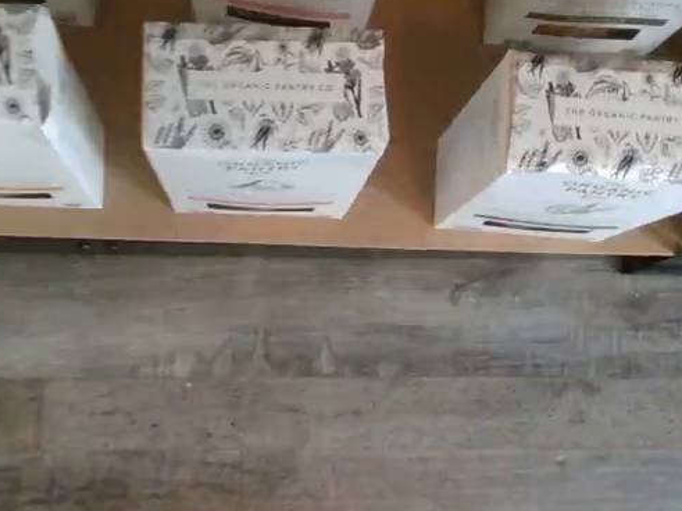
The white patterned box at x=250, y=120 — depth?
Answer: 16.2 in
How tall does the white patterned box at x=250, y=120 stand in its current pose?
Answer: 7.4 in
